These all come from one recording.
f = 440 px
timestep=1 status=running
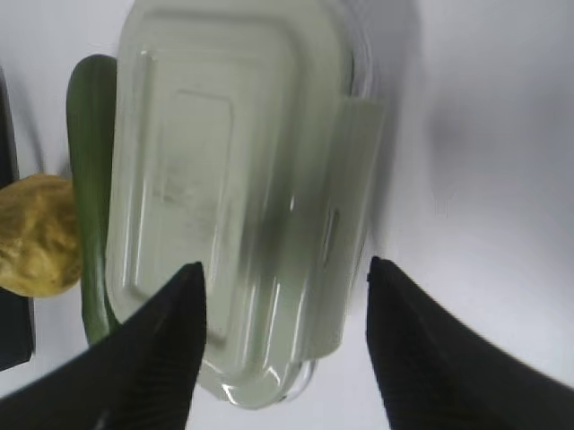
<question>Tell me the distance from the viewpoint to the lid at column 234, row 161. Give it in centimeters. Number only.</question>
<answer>14.2</answer>
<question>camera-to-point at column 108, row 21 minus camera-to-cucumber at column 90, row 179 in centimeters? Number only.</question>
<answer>3.9</answer>
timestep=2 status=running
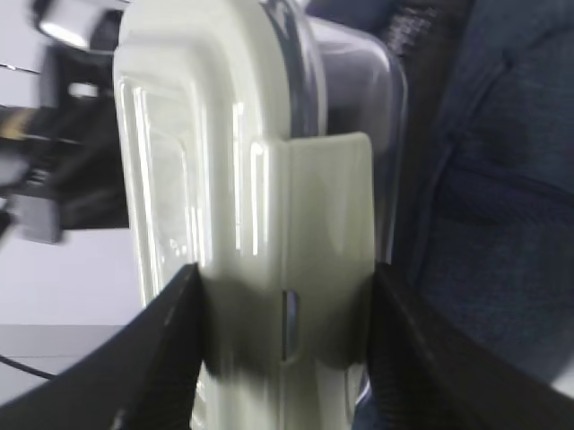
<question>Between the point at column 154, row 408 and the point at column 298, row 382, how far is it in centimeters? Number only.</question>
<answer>4.1</answer>
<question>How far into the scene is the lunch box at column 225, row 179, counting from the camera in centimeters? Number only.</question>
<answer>10.0</answer>
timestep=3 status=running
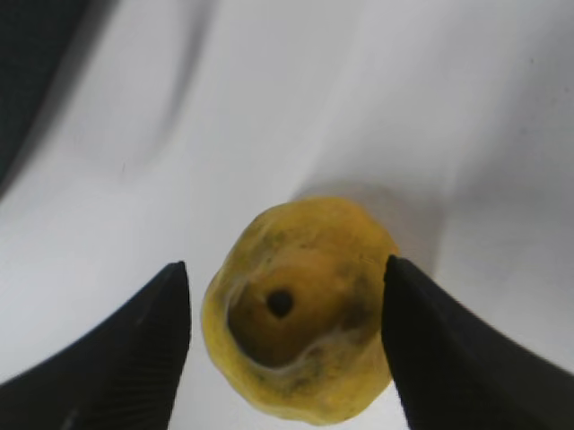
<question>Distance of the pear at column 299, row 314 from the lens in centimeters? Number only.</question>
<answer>9.8</answer>
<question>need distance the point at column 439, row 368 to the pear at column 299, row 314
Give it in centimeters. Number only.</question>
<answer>3.0</answer>
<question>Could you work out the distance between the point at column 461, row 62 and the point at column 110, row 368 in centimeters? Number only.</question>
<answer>15.7</answer>
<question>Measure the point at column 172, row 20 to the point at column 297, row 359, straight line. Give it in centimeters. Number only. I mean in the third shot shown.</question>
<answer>18.5</answer>
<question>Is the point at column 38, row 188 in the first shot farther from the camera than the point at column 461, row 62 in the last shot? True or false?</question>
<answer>True</answer>
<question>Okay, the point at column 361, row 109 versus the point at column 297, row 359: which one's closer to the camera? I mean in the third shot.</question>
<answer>point at column 297, row 359</answer>
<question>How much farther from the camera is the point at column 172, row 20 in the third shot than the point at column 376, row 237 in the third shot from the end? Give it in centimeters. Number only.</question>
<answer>3.8</answer>
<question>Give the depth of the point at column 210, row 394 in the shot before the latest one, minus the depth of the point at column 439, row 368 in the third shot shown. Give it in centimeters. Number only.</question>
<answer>3.6</answer>
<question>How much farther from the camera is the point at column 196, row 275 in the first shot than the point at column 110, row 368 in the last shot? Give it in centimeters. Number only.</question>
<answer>3.6</answer>
